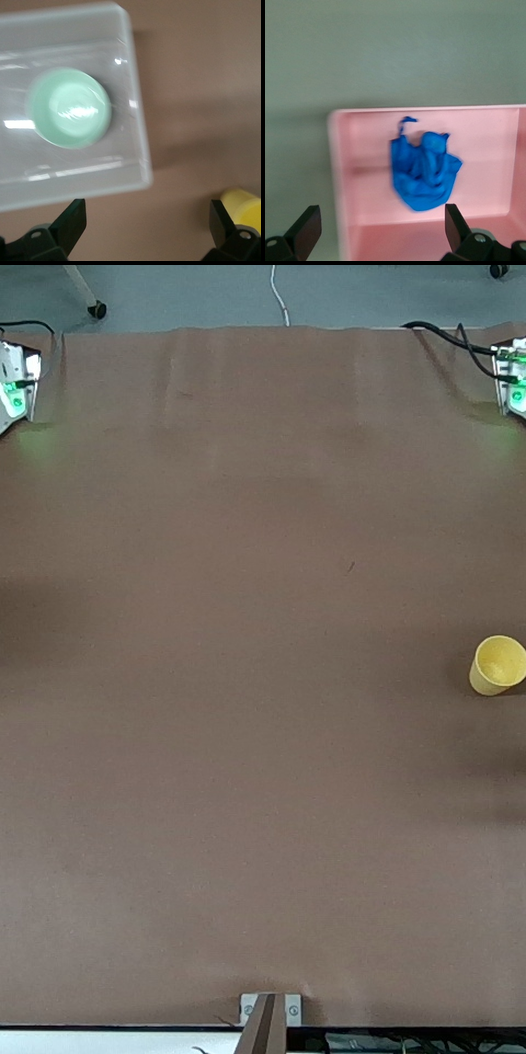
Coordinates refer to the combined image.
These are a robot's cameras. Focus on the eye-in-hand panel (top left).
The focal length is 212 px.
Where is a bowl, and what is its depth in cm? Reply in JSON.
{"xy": [69, 106], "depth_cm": 36.0}
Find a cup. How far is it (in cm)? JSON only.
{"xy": [254, 212], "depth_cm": 35.3}
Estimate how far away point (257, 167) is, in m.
0.402
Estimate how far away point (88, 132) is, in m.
0.368
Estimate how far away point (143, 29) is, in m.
0.359
